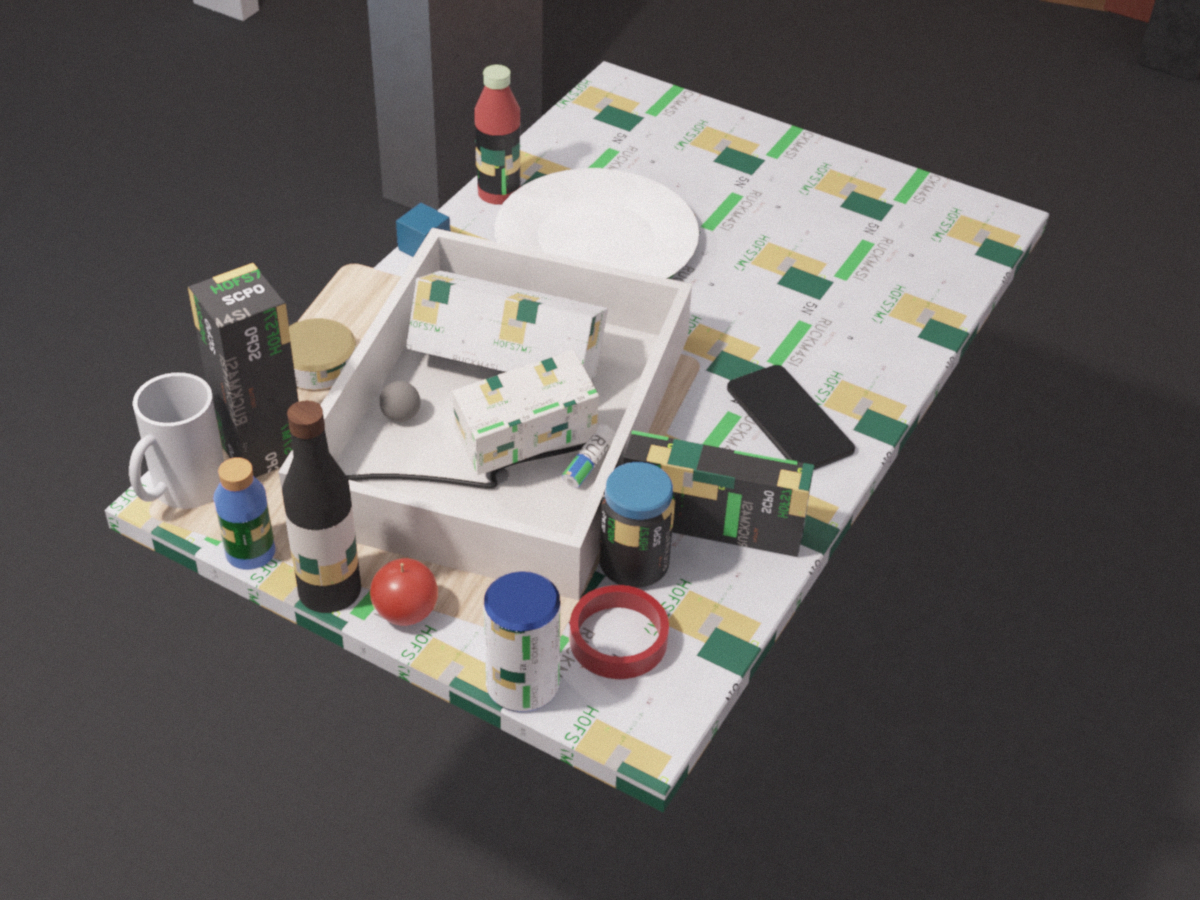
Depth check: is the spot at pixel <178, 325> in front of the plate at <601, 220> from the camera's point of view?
nope

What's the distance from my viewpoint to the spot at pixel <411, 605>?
4.9 ft

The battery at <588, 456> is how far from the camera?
5.4 ft

